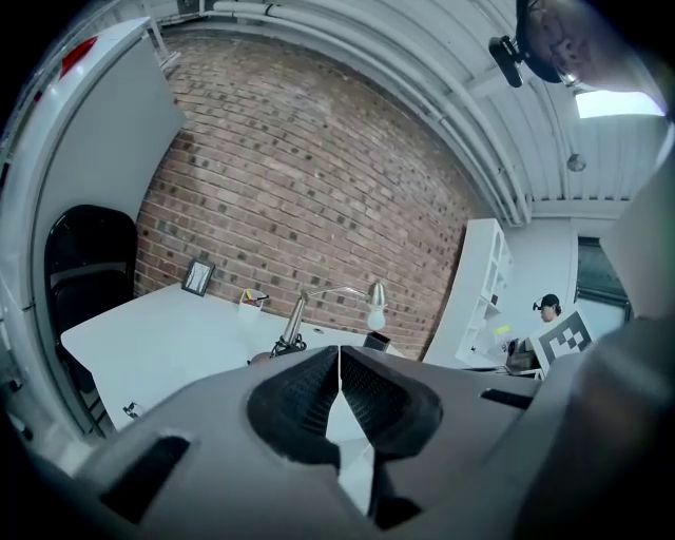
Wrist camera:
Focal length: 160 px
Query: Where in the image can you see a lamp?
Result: (295, 323)
